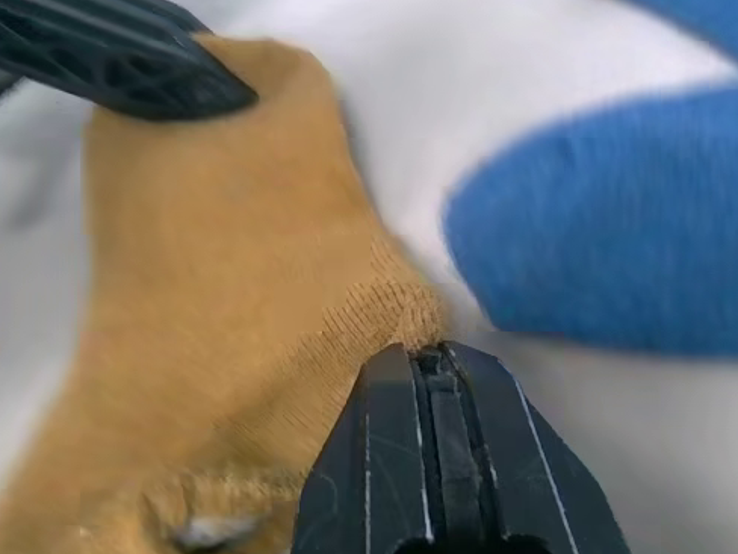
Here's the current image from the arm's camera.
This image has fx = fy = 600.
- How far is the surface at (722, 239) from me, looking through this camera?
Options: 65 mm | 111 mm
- 111 mm
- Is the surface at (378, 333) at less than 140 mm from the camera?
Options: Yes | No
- Yes
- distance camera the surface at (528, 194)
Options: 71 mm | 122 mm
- 122 mm
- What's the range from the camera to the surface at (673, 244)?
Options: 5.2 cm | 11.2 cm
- 11.2 cm
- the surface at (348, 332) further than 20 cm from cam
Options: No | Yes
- No
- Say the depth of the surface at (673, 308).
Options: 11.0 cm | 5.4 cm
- 11.0 cm
